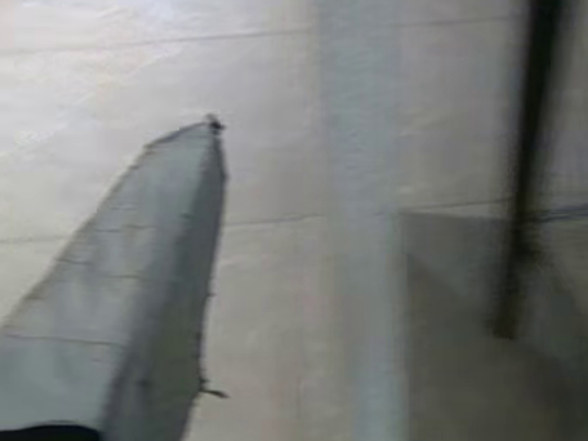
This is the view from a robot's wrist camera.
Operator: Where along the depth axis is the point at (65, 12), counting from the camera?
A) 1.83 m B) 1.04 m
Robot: A) 1.83 m
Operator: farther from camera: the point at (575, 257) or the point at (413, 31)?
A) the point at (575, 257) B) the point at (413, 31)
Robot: B) the point at (413, 31)
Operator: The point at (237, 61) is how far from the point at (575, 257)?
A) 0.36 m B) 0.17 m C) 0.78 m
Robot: C) 0.78 m
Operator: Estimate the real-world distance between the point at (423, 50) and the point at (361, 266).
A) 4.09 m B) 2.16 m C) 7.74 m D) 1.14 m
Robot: D) 1.14 m
